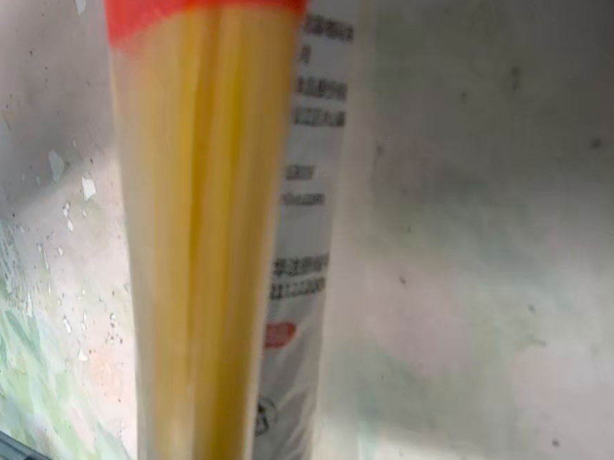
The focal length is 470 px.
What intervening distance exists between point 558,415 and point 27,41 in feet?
0.92

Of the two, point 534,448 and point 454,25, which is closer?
point 454,25

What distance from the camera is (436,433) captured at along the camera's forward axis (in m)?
0.18

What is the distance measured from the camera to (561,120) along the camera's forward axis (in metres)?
0.13

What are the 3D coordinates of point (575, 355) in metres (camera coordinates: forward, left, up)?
(0.144, -0.064, -0.029)

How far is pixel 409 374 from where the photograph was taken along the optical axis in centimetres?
17.4

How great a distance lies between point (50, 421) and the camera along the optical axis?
0.41m

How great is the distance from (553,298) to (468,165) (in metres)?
0.04

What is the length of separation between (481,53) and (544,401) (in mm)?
89

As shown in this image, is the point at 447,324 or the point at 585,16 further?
the point at 447,324

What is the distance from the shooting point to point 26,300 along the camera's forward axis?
36.0 cm

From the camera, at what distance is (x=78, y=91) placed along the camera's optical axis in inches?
8.89

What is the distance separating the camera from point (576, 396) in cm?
14.8

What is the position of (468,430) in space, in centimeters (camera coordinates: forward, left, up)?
(16.9, -4.6, -5.8)

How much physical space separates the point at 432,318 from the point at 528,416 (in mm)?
33

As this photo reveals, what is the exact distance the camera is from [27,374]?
0.42 metres

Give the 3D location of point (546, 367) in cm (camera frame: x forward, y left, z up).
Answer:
(14.9, -5.9, -3.3)

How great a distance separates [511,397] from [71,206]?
0.23m

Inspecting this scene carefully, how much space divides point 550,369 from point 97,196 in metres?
0.21

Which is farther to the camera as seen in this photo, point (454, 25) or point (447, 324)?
point (447, 324)

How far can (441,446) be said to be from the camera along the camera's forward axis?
0.580ft
